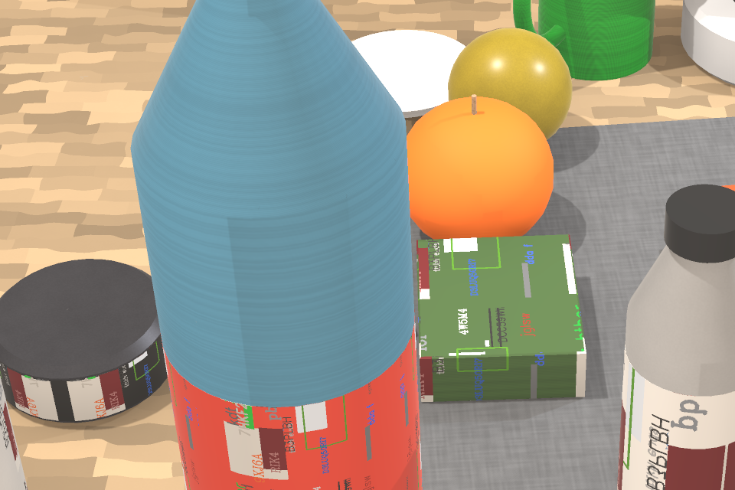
Question: From the camera, how far is the can at x=80, y=341?
(A) 78cm
(B) 166cm
Answer: A

Question: delta depth the ball at x=515, y=75 vs the spot at x=654, y=342?
(A) 26cm
(B) 52cm
(C) 104cm
(D) 210cm
Answer: A

Question: Please compute the straight-line distance between the spot at x=216, y=31 and the can at x=80, y=341.
(A) 31cm
(B) 49cm
Answer: A

Question: The spot at x=696, y=304: more than 90cm from the lens or not?
(A) Yes
(B) No
Answer: B

